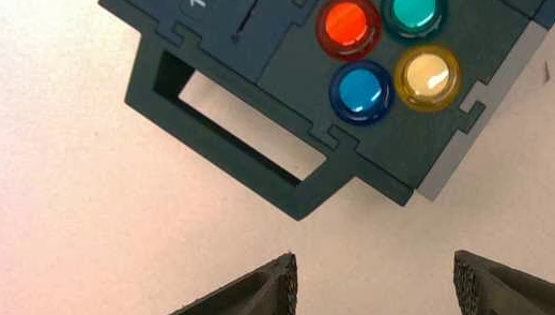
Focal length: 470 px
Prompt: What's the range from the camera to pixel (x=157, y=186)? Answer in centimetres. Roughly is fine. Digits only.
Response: 36

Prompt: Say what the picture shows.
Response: A dark panel with a handle-like frame and four round, coloured buttons lies on a pale surface, with two dark gripper fingers at the bottom edge.

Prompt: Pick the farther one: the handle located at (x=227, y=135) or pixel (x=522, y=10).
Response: handle located at (x=227, y=135)

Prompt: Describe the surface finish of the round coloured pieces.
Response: Smooth and shiny

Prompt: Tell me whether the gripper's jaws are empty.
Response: Yes, they're empty.

